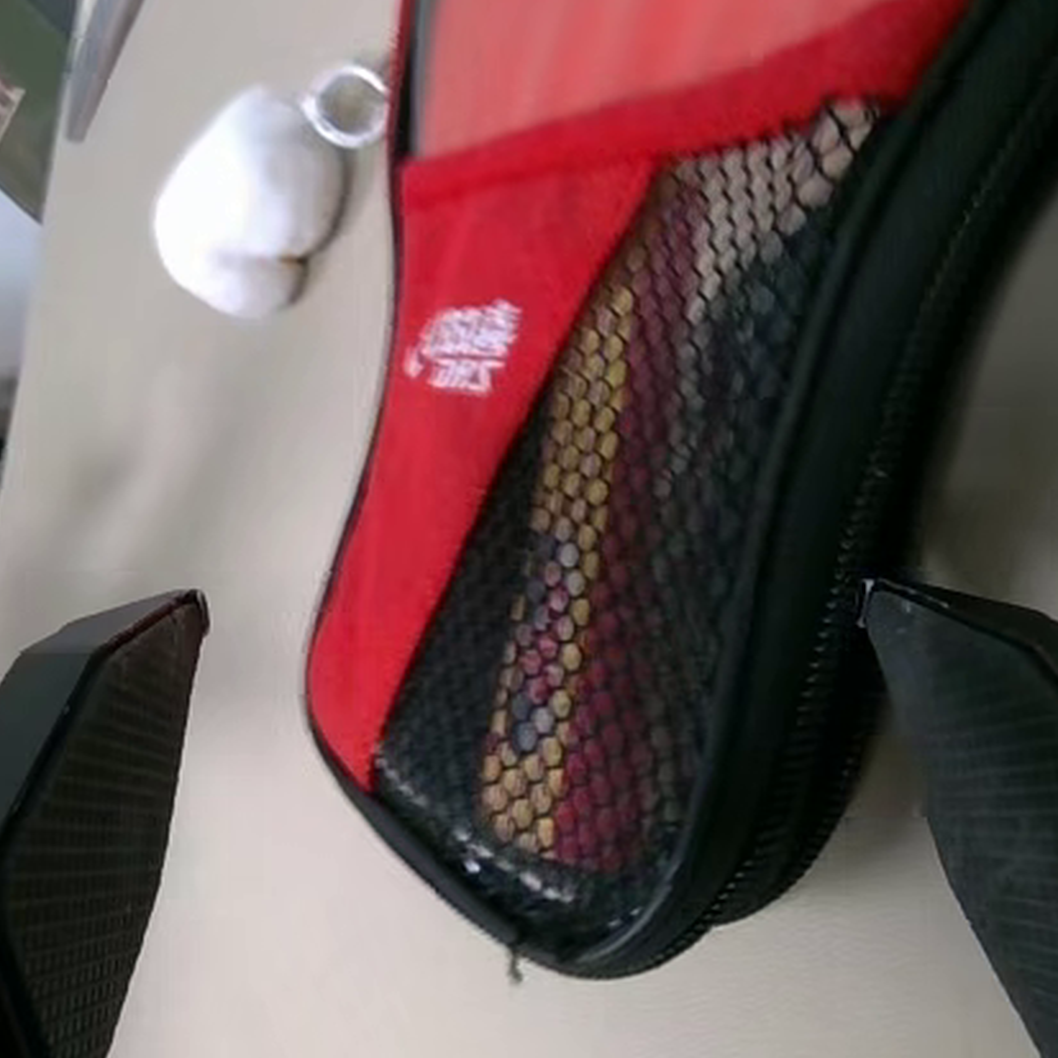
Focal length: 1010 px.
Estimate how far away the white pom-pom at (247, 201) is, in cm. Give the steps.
Real size ≈ 4.4 cm
Edges: (181, 164), (321, 244)
Size in pixels = √((321 - 181)² + (244 - 164)²) = 161 px
Depth = focal length × real size / size in pixels = 1010 × 4.4 / 161 = 27.6 cm
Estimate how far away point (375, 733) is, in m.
0.178
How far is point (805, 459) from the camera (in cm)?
10.7
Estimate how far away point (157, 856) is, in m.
0.090
